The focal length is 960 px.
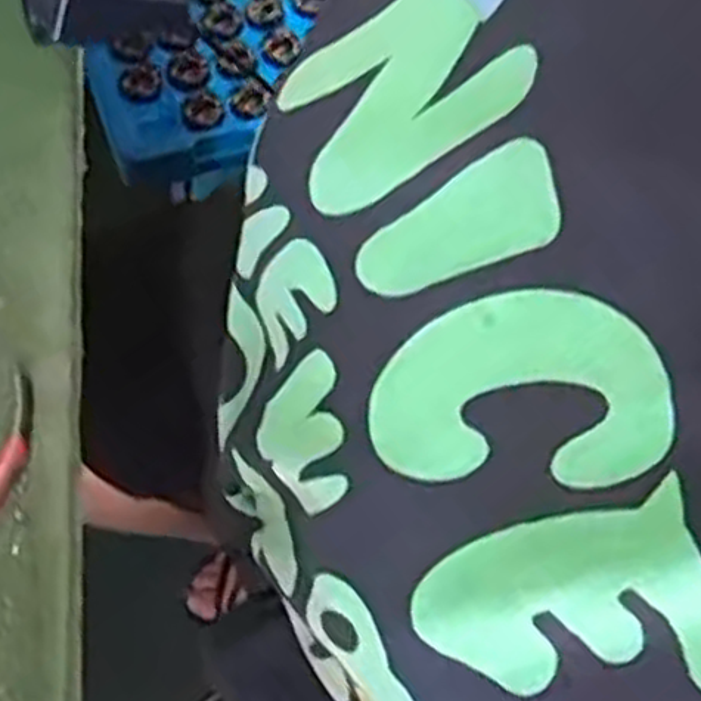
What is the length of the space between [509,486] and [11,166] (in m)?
0.27

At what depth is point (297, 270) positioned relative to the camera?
30.6 centimetres

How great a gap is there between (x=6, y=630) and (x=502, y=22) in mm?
254

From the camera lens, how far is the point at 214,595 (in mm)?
880

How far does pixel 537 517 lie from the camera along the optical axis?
0.23 meters

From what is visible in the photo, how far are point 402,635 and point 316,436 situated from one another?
67 millimetres

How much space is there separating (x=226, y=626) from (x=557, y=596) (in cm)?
26.4

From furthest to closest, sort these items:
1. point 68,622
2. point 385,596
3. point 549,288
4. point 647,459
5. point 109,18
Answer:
1. point 109,18
2. point 68,622
3. point 385,596
4. point 549,288
5. point 647,459

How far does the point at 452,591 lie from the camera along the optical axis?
0.775 ft

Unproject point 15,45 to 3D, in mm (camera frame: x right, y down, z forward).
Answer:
(-148, -136, 413)

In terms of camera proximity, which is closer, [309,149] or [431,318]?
[431,318]

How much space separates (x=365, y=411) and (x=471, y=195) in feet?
0.23

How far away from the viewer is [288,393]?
315 mm

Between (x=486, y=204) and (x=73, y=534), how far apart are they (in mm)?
199

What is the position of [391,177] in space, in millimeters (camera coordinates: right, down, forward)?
(12, -50, 276)

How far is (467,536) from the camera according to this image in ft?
0.80

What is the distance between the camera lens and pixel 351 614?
271 millimetres

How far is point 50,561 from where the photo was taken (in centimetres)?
34.2

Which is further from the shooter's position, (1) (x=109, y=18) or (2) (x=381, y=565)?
(1) (x=109, y=18)

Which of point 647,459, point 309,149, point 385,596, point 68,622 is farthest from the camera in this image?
point 68,622

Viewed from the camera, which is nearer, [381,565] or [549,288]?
[549,288]

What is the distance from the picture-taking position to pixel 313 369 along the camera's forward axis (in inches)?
11.88

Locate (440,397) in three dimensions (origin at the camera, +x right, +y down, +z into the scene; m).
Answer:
(0.024, 0.012, 0.257)
